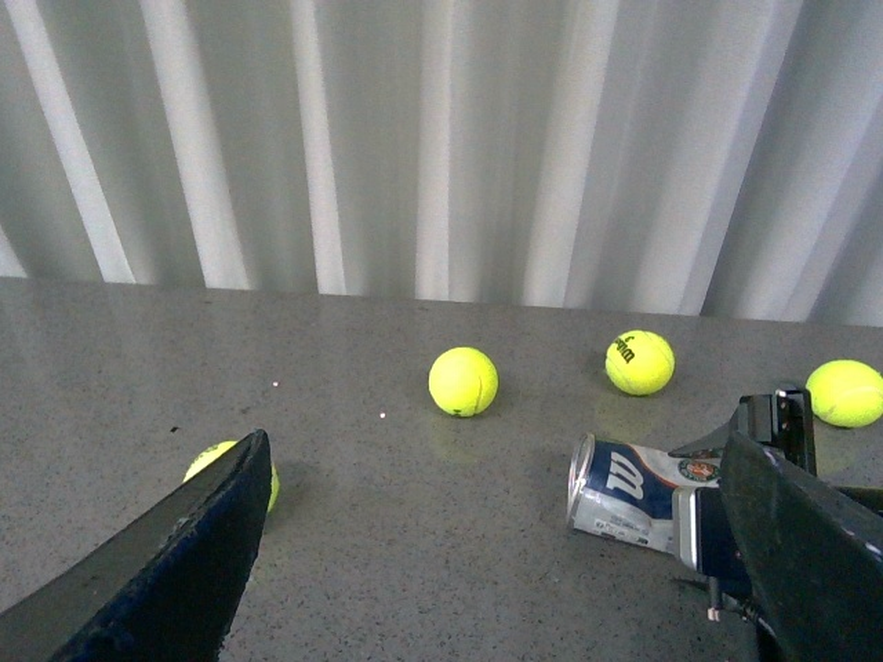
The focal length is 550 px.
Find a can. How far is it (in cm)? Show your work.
Position in the image: (624, 483)
Opposite edges: (630, 542), (649, 449)
Size in pixels = sqrt((649 - 630)^2 + (542 - 449)^2) = 95 px
Physical size ≈ 7.0 cm
Depth = focal length * physical size / size in pixels = 550 * 7.0 / 95 = 40.5 cm
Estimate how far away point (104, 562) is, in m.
0.07
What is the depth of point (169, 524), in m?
0.07
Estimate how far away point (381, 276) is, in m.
0.76
